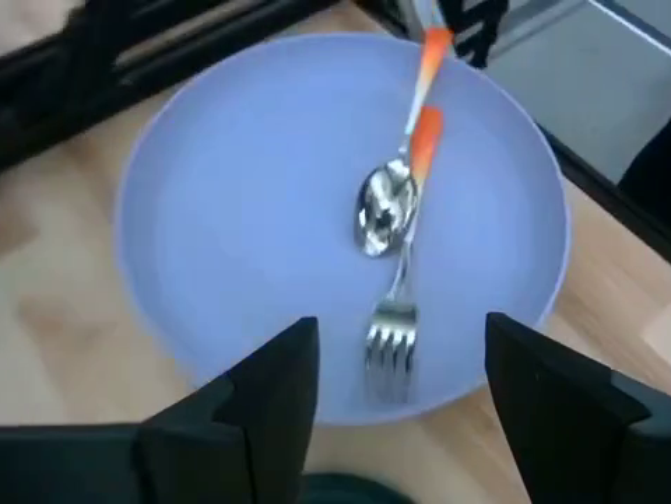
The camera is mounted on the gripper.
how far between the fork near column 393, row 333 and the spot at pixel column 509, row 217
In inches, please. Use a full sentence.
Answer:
The direct distance between the fork near column 393, row 333 and the spot at pixel column 509, row 217 works out to 3.9 inches.
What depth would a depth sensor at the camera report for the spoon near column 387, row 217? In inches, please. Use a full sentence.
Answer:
The camera is separated from the spoon near column 387, row 217 by 10.1 inches.
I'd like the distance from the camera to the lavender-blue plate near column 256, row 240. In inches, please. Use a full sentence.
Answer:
The camera sees the lavender-blue plate near column 256, row 240 at a depth of 10.5 inches.
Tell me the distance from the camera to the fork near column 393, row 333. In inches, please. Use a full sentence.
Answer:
The z-distance from the camera to the fork near column 393, row 333 is 9.1 inches.
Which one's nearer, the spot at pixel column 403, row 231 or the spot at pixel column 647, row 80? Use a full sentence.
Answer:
In the depth comparison of the spot at pixel column 403, row 231 and the spot at pixel column 647, row 80, the closer one is the spot at pixel column 403, row 231.
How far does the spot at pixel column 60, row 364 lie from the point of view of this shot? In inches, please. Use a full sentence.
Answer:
Relative to the camera, the spot at pixel column 60, row 364 sits at a depth of 9.3 inches.
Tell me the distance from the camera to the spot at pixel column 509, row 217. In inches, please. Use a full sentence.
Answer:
Looking through the camera, the spot at pixel column 509, row 217 is about 10.3 inches away.
